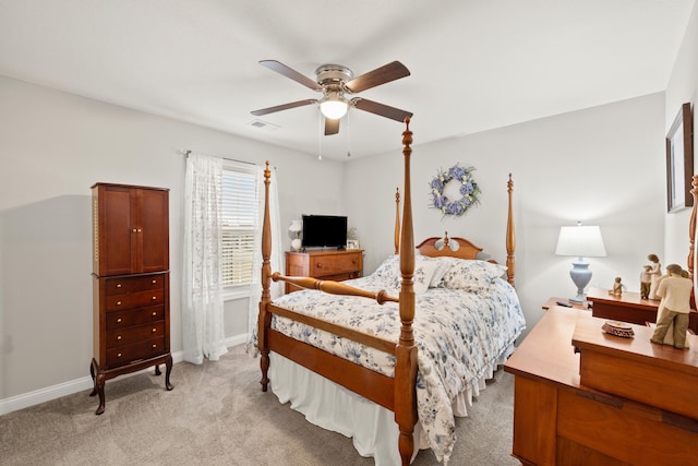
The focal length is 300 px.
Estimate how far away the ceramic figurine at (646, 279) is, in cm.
175.5
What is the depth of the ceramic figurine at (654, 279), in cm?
165.9
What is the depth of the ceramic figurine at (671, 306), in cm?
98.3
